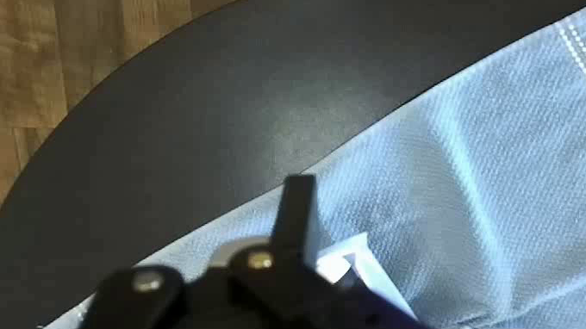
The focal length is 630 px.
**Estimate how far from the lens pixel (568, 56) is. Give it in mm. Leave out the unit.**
497

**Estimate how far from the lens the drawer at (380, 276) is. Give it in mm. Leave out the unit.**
567

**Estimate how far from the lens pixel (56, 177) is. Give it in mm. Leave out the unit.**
642

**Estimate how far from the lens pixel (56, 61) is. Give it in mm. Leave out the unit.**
1458

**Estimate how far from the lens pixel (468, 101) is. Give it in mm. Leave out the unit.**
526

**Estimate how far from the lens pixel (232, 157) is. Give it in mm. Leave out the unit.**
593

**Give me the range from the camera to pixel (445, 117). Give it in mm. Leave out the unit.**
532

